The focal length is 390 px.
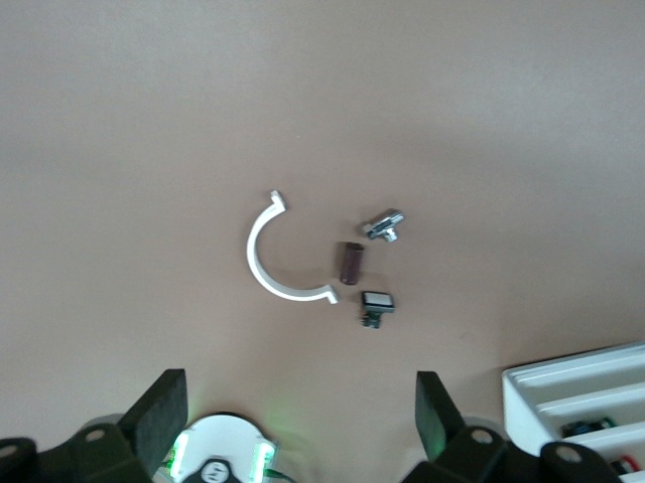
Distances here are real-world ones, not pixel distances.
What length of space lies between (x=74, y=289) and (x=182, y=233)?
0.21 meters

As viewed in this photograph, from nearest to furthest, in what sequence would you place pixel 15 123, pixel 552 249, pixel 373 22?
1. pixel 373 22
2. pixel 15 123
3. pixel 552 249

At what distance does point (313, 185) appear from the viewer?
1.865 feet

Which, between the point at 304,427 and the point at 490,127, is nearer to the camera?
the point at 490,127

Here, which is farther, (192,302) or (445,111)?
(192,302)

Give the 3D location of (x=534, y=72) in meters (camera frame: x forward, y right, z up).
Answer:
(0.518, 0.280, 0.232)

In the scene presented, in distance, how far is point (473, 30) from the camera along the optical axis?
0.50m

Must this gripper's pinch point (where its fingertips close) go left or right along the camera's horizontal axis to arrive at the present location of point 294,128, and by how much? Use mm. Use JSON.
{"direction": "left", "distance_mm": 32}

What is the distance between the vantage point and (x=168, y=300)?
2.082 ft

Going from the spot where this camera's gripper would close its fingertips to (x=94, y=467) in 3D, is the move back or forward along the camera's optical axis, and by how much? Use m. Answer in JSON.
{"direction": "back", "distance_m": 0.074}

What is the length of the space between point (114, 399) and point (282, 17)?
698 millimetres

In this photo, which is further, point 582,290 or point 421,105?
point 582,290

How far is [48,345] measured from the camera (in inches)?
26.02

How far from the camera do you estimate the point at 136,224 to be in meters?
0.58

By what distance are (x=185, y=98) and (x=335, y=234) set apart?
0.28m

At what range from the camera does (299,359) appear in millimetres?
691

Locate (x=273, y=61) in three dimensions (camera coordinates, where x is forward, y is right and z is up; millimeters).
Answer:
(502, -67, 238)

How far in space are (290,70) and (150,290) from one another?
1.313 feet

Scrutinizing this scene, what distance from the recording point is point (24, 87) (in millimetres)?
503

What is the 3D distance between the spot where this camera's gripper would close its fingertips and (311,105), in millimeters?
440

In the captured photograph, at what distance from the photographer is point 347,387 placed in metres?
0.72

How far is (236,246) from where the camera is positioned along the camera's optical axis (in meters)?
0.60

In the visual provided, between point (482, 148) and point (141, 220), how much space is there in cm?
50.9

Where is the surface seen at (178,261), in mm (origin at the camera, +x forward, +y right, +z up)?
(608, -229, -24)

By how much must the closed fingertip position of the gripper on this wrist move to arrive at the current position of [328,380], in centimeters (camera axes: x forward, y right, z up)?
(54.8, 1.5, -18.5)

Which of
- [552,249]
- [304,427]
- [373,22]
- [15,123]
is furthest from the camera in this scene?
[304,427]

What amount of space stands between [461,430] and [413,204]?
495 mm
